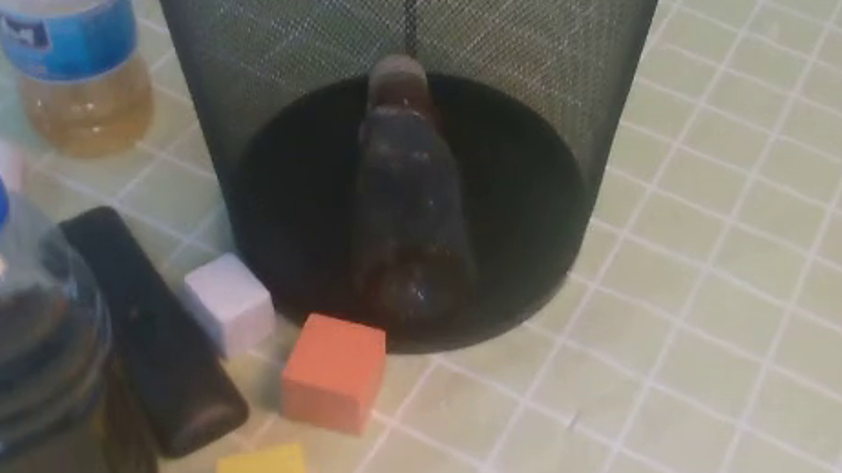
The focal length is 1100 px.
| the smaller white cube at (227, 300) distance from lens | 47.3 centimeters |
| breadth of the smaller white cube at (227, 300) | 3.0 centimeters |
